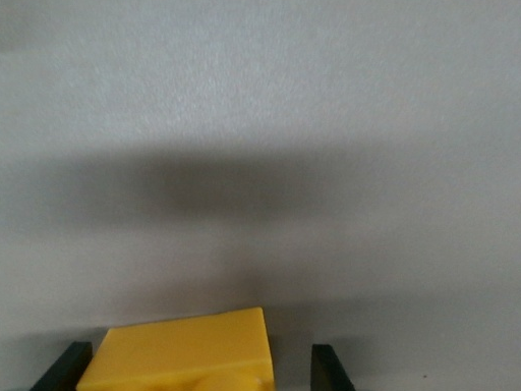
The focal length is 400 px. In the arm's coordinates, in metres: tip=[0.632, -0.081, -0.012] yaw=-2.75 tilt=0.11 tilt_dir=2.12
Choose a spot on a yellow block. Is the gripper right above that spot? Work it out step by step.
Yellow block: pixel (180, 385)
Spot straight below the gripper: (203, 354)
Offset right in the picture ~ -0.005 m
Offset up in the picture ~ 0.012 m, ignoring height (the point only appears below the landing spot because of the viewpoint)
Picture right, in the arm's axes = (cos(yaw), sin(yaw)) = (cos(-2.75), sin(-2.75)) = (-0.924, -0.382)
Picture up, in the arm's axes = (-sin(yaw), cos(yaw)) = (0.382, -0.924)
Move = offset right * picture right + offset up * picture up = -0.005 * (-0.924, -0.382) + 0.012 * (0.382, -0.924) = (0.009, -0.009) m
Target = tip + move = (0.632, -0.081) + (0.009, -0.009) = (0.641, -0.090) m
Distance to move = sqrt(0.009**2 + (-0.009)**2) = 0.013 m
Lined up (within 0.02 m)? 0.013 < 0.02, so yes
